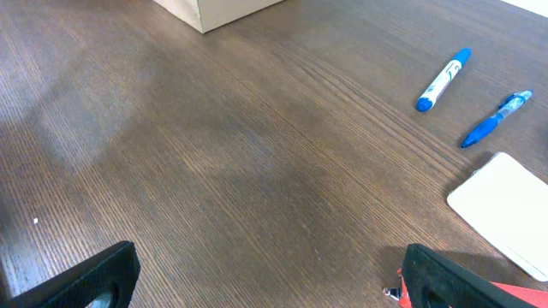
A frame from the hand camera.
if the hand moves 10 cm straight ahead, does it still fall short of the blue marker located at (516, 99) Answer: yes
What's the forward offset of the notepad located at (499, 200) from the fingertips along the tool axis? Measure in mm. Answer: 116 mm
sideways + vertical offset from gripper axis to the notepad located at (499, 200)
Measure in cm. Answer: right: 18.4 cm; down: 5.6 cm
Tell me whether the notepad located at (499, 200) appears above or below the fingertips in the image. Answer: above
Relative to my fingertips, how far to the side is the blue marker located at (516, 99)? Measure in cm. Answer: right: 26.9 cm
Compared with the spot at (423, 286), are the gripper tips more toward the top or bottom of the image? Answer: top
